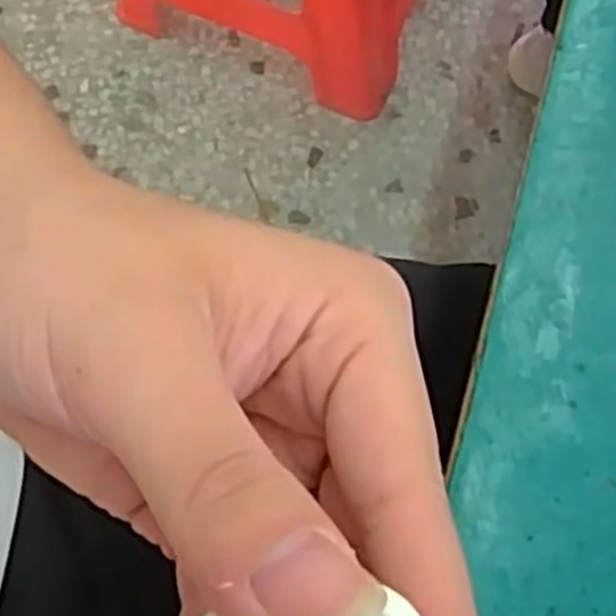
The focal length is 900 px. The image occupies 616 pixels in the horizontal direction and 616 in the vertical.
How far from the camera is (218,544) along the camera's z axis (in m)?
0.130

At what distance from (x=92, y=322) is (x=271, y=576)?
0.048 metres

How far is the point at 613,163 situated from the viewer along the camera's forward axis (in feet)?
0.883

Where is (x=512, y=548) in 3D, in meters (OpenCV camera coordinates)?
(0.055, 0.063, 0.246)

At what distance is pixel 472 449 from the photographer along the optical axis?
253 millimetres

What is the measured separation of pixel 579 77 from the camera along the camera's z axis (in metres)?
0.278

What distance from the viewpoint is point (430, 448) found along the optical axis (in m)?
0.158

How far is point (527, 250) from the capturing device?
265 millimetres

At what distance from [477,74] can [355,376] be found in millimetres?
1007

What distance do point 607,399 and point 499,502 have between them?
0.042 metres

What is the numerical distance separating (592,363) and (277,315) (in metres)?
0.126

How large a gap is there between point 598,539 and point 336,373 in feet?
0.385

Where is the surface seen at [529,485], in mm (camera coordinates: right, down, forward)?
(61, 48, 249)

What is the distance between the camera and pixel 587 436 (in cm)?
25.1

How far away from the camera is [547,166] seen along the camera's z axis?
0.270 meters

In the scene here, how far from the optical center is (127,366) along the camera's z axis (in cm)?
14.2

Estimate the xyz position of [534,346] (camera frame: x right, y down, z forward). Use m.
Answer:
(0.065, 0.011, 0.257)
